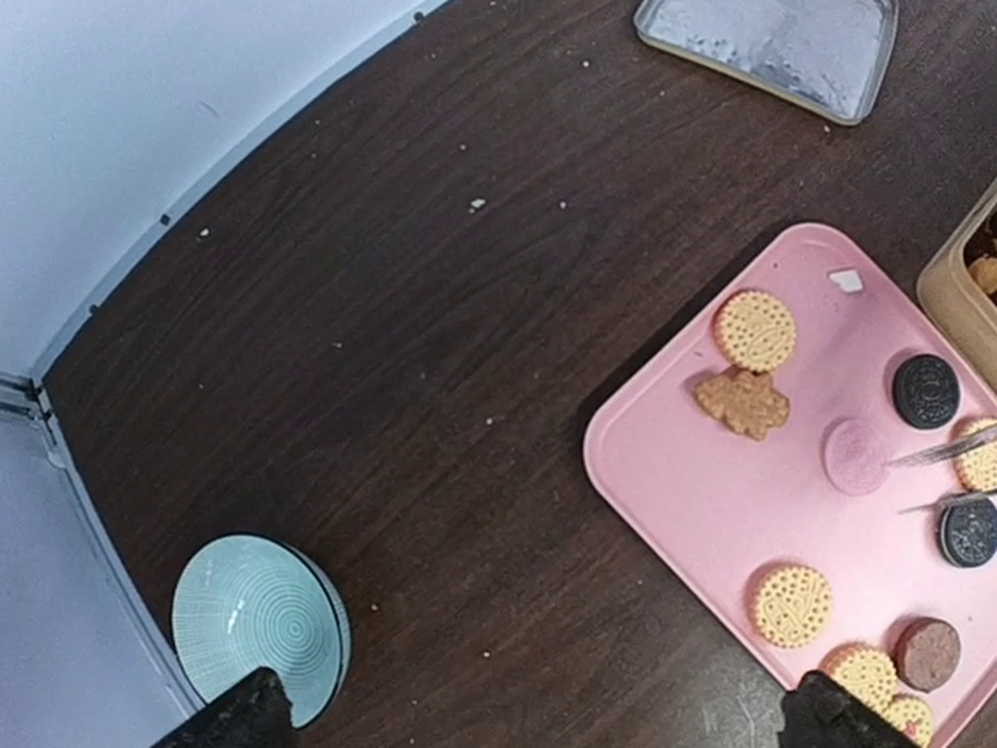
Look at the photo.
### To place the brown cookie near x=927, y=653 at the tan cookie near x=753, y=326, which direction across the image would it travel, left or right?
left

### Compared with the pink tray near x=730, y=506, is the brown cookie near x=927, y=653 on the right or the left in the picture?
right

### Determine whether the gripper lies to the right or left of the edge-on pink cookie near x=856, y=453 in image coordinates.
left

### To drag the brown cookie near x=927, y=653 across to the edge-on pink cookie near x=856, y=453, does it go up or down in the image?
up

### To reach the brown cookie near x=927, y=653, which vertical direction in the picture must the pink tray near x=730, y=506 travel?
down

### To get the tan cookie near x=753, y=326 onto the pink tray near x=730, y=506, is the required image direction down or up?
down

